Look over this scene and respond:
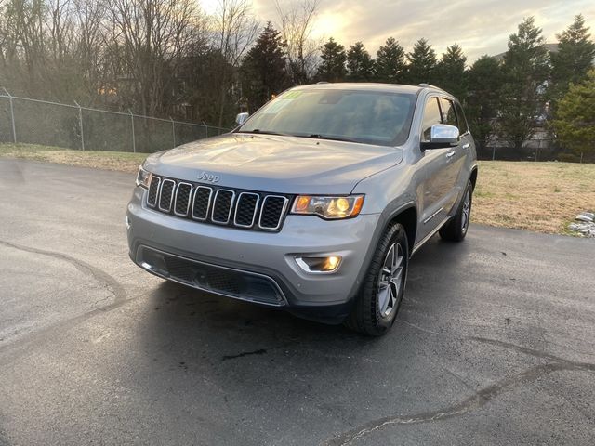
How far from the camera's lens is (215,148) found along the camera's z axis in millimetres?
3463

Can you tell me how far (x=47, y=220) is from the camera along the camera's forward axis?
5949 mm

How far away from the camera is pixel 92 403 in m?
2.40

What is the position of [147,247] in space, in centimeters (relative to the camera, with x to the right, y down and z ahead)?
(-102, 17, 307)

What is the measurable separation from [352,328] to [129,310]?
170 centimetres

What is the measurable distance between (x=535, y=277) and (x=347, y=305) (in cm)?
298

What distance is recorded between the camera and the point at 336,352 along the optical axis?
3041 millimetres

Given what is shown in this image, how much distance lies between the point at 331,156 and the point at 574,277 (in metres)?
3.35

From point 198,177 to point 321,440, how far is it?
169 centimetres

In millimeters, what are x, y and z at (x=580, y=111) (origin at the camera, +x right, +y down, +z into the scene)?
(25595, -10129, 40812)

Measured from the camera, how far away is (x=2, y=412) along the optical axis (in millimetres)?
2299

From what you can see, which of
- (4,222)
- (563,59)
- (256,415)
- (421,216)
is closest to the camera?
(256,415)

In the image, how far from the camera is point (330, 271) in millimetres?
2678

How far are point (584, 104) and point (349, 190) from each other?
46688mm

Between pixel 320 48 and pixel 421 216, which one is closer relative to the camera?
pixel 421 216

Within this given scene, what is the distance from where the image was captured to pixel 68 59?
24.8 m

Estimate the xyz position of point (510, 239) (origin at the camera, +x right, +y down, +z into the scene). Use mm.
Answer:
(2995, 228, 6336)

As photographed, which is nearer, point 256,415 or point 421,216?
point 256,415

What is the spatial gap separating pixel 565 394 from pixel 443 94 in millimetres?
3569

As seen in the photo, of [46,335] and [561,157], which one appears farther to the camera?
[561,157]

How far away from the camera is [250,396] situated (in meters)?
2.53

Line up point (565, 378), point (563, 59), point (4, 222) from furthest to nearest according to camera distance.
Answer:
point (563, 59) → point (4, 222) → point (565, 378)

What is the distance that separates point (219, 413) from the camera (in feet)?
7.78
